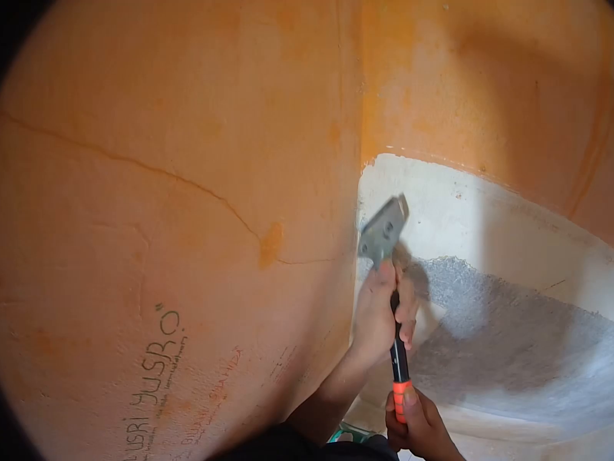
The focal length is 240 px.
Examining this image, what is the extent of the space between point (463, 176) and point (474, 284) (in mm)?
165

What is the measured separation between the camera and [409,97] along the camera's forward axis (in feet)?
0.566

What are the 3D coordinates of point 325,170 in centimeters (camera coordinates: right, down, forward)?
(1.5, -5.0, 19.3)

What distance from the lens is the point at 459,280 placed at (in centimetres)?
27.0

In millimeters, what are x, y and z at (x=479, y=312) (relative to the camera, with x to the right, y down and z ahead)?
(267, 127, 280)

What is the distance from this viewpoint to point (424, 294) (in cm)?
32.7

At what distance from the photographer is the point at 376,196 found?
0.268 meters

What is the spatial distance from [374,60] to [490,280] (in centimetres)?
29.4

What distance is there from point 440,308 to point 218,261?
0.355 meters

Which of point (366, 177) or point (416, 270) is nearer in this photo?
point (366, 177)

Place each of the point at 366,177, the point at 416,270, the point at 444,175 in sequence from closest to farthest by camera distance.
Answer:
the point at 444,175 → the point at 366,177 → the point at 416,270

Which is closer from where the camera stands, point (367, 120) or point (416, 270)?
point (367, 120)

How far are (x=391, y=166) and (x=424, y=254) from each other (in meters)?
0.129

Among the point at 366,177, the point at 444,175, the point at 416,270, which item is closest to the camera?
the point at 444,175

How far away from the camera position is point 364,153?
0.784 ft

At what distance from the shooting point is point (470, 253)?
0.774 ft

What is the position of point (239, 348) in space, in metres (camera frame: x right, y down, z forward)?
(-0.055, 0.091, 0.165)

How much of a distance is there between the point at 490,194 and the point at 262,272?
0.222 metres

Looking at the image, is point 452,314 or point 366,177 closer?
point 366,177

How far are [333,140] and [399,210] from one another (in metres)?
0.107

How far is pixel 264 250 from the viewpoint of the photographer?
0.159m

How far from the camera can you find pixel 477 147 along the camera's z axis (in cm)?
16.2

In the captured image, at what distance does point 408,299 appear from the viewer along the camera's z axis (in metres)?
0.243
